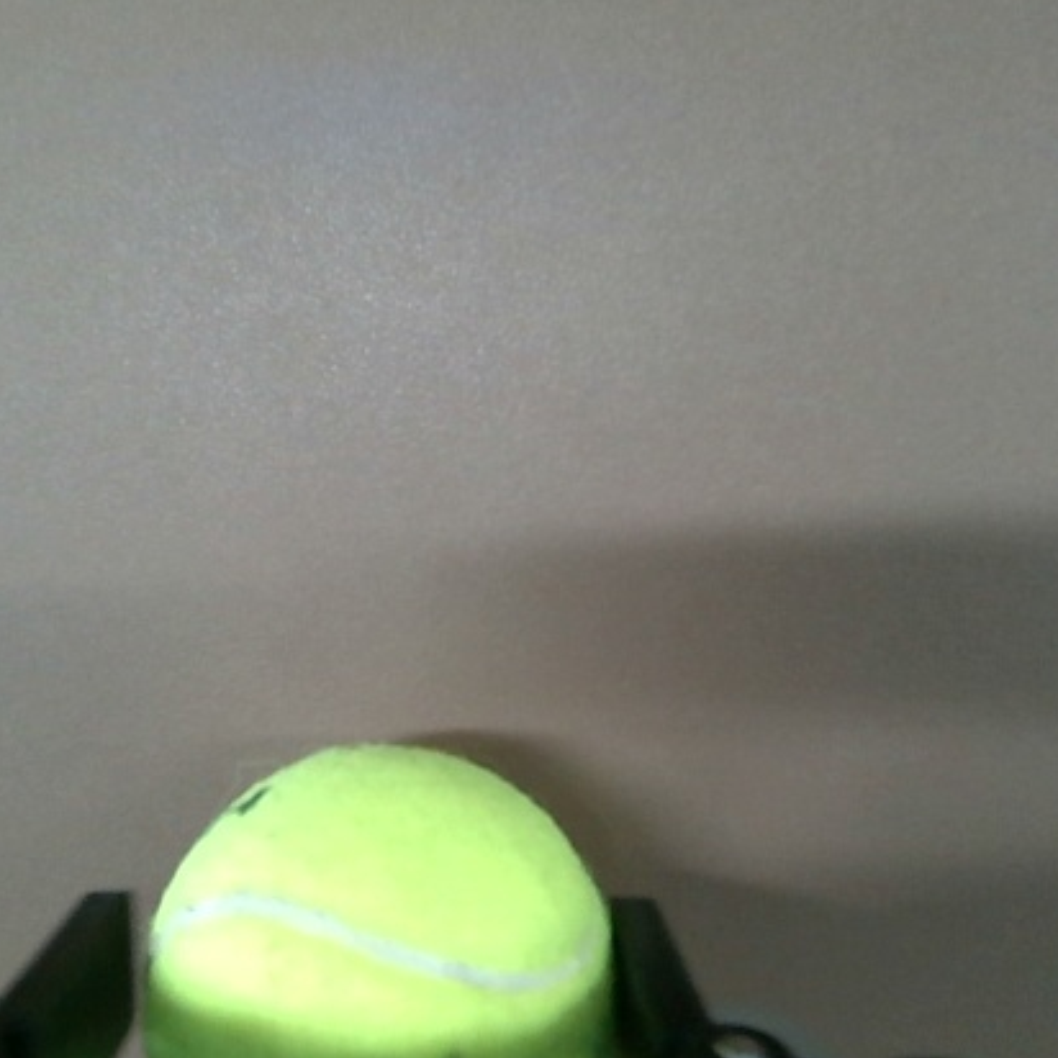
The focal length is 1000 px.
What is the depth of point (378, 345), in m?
0.156
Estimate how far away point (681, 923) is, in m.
0.155
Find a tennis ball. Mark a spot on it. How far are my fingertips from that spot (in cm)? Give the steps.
Where the fingertips would meet: pixel (377, 936), depth: about 16.4 cm
Tennis ball: pixel (376, 987), depth: about 11.5 cm
Forward = object depth - fingertip depth = 11.5 - 16.4 = -4.9 cm
Right of the fingertips: about 0.3 cm
Down from the fingertips: about -1.2 cm
Total distance = sqrt(forward^2 + right^2 + down^2) = sqrt((-4.9)^2 + 0.3^2 + (-1.2)^2) = 5.1 cm
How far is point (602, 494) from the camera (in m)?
0.152
